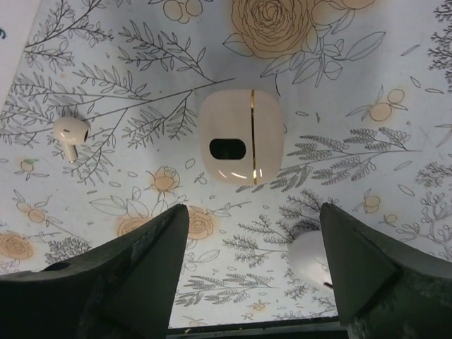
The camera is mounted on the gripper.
From the end effector fingertips to the earbud at 70,128 it is 4 in.
The photo places the beige charging case at 241,118 at a depth of 6 in.
